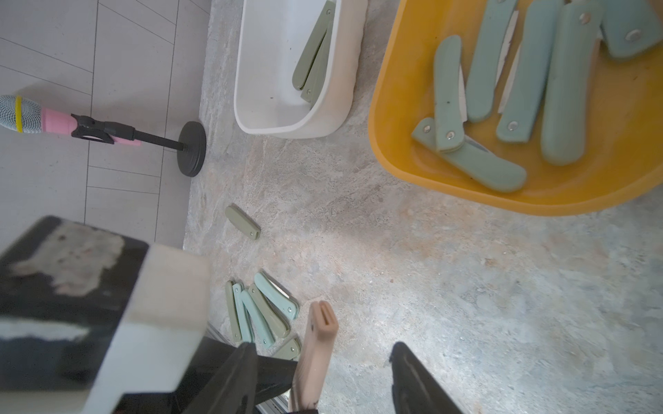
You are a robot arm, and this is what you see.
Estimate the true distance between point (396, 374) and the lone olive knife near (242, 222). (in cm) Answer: 37.4 centimetres
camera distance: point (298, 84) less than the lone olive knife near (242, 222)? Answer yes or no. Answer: yes
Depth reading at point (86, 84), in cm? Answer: 45.0 centimetres
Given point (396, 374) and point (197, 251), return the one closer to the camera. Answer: point (396, 374)
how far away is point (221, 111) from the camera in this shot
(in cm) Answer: 49.0 centimetres
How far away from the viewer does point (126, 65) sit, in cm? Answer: 48.5 centimetres
